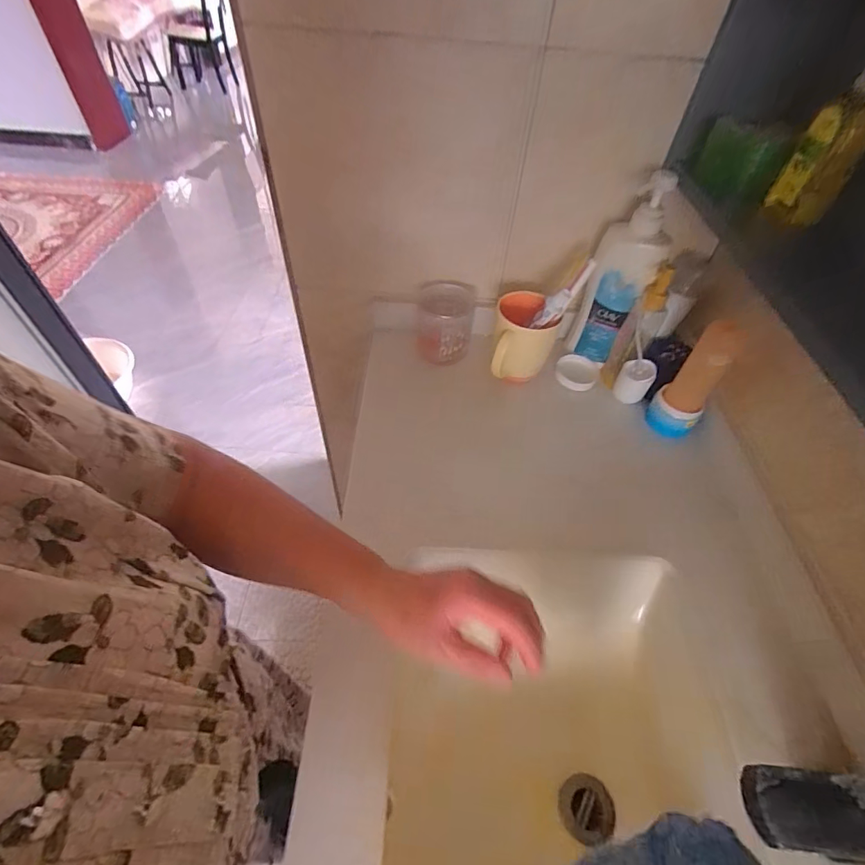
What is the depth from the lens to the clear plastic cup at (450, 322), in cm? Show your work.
Edge pixels: (446, 280), (446, 365)
True size parallel to the image plane: about 12.3 cm
Size in pixels = 365 - 280 = 85 px
Focal length: about 440 px
Depth = focal length * true size / size in pixels = 440 * 12.3 / 85 = 63.7 cm
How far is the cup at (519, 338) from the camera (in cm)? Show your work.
Edge pixels: (525, 290), (525, 382)
True size parallel to the image plane: about 12.7 cm
Size in pixels = 382 - 290 = 92 px
Depth = focal length * true size / size in pixels = 440 * 12.7 / 92 = 60.7 cm
